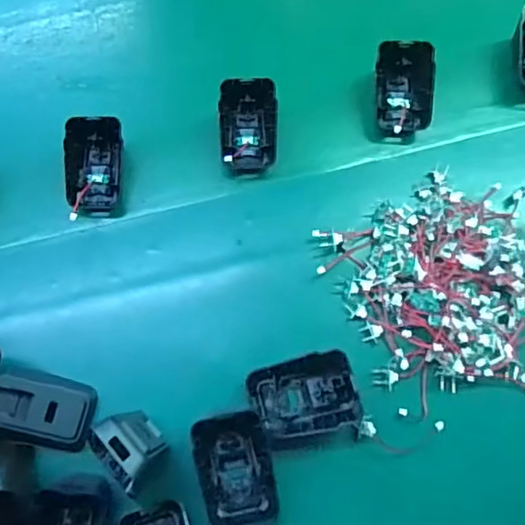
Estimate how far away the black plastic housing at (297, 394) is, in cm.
36.4
